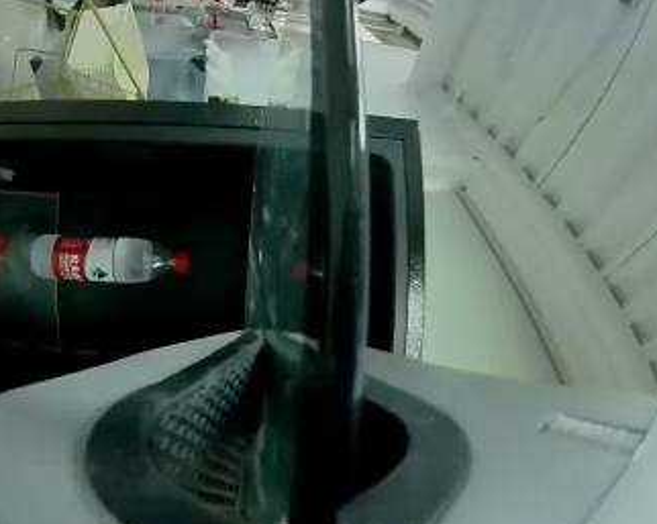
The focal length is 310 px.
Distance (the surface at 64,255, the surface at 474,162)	2.39 metres.
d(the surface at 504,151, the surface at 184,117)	2.52 metres.
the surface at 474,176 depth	2.12 metres.
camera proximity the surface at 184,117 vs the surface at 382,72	The surface at 184,117.
